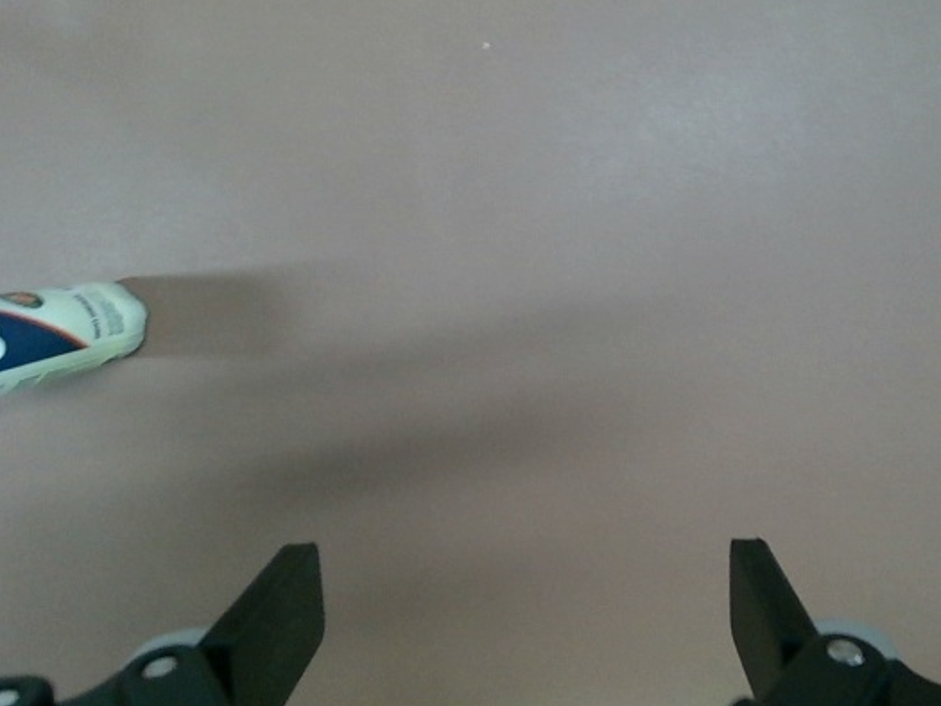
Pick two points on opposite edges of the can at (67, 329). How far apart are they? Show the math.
Actual span ~ 6.5 cm
Endpoints: (63, 289), (73, 371)
Apparent span = sqrt((73 - 63)**2 + (371 - 289)**2) = 83 px
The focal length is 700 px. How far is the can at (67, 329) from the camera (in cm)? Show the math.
Depth = focal length * actual span / apparent span = 700 * 6.5 / 83 = 54.8 cm
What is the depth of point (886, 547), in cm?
62.9
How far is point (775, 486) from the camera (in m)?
0.63
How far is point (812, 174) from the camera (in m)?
0.59
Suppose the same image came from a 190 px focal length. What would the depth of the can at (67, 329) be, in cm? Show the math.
Depth = focal length * actual span / apparent span = 190 * 6.5 / 83 = 14.9 cm
